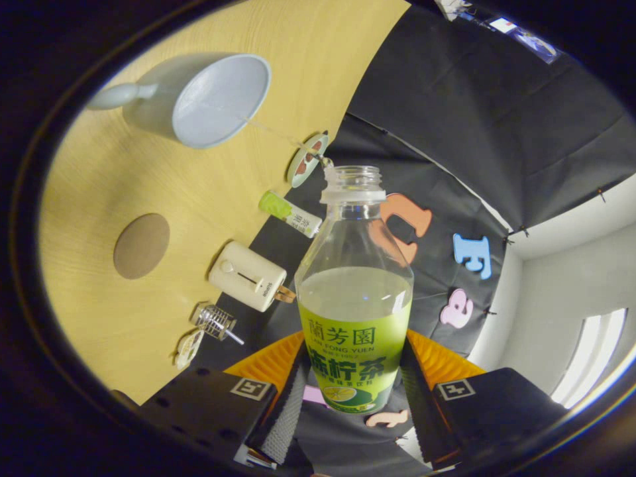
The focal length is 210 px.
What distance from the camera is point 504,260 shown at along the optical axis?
1.051 m

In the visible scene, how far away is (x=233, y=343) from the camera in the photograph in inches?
26.99

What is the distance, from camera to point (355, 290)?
0.089m

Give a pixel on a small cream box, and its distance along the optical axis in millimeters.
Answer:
(248, 276), 475 millimeters

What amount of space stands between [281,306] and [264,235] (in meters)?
0.306

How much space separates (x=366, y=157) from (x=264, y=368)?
0.995 m

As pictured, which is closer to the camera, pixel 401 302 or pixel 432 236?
pixel 401 302

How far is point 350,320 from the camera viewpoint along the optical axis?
0.286 ft

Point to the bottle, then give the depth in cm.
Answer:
(355, 291), 8.9 cm

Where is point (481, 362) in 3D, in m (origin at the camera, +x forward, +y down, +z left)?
(0.909, 1.030, -1.102)

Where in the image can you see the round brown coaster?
(142, 246)

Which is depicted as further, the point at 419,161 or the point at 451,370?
the point at 419,161

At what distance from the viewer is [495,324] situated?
38.42 inches

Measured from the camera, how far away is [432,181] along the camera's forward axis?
0.955 meters

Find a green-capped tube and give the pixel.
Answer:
(290, 214)

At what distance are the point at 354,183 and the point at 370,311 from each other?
68 mm

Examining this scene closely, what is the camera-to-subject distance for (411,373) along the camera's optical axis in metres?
0.085

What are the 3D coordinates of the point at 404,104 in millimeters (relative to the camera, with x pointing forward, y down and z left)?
(716, -704, -348)

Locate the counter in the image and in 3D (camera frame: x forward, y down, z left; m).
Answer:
[193,199], at (0.286, -0.069, 0.197)

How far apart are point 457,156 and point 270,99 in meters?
0.970

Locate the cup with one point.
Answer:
(205,99)

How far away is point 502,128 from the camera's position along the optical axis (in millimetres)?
552

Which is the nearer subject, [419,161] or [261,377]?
[261,377]
